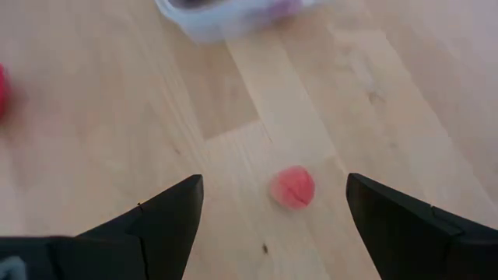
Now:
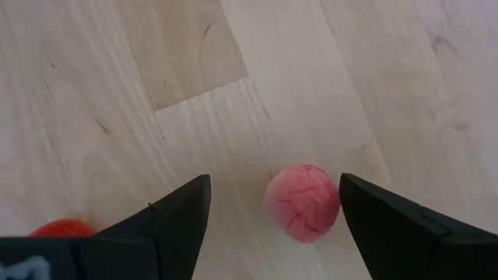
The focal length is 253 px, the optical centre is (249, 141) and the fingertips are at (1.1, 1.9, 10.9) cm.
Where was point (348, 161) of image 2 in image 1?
[321, 166]
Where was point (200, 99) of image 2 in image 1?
[231, 133]
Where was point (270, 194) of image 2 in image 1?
[275, 186]
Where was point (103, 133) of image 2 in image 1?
[176, 153]
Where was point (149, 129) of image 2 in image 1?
[202, 151]
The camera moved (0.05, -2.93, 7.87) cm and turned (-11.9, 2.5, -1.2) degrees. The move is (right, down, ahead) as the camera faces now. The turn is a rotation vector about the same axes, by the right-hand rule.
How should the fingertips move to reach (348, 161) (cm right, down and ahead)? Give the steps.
In image 1: (321, 166)
Lens distortion: small
With the camera's turn undone = (321, 166) rotated by (11.9, -2.5, 1.2) degrees = (309, 115)
Disparity in y = 115 - 161 = -46 px
Pixels from centre = 115 - 141 = -26 px
Depth = (focal length * move down - pixels from centre * move ahead) / disparity = (253 * (-2.93) - (-26) * 7.87) / (-46) = (-741.29 - (-204.62)) / (-46) = -536.67 / (-46) = 11.7 cm
Right of the camera = (x - centre x) * depth / focal length = (348 - 249) * 11.7 / 253 = 4.6 cm
Down from the camera = (y - centre y) * depth / focal length = (161 - 141) * 11.7 / 253 = 0.9 cm
From the fingertips = (right, down, depth) - fingertips = (4.6, 0.9, 11.7) - (1.1, 1.9, 10.9) = (3.5, -1.0, 0.8) cm
Between the fingers? maybe
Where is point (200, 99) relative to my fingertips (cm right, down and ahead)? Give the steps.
In image 1: (231, 133)
Lens distortion: small
With the camera's turn undone = (231, 133) rotated by (11.9, -2.5, 1.2) degrees = (220, 79)
Disparity in x = 220 - 200 = 20 px
Pixels from centre = 220 - 249 = -29 px
Depth = (focal length * move right - pixels from centre * move ahead) / disparity = (253 * 0.05 - (-29) * 7.87) / 20 = (12.65 - (-228.23)) / 20 = 240.88 / 20 = 12.0 cm
Right of the camera = (x - centre x) * depth / focal length = (200 - 249) * 12.0 / 253 = -2.3 cm
Down from the camera = (y - centre y) * depth / focal length = (99 - 141) * 12.0 / 253 = -2.0 cm
From the fingertips = (right, down, depth) - fingertips = (-2.3, -2.0, 12.0) - (1.1, 1.9, 10.9) = (-3.4, -3.9, 1.1) cm
Between the fingers? no
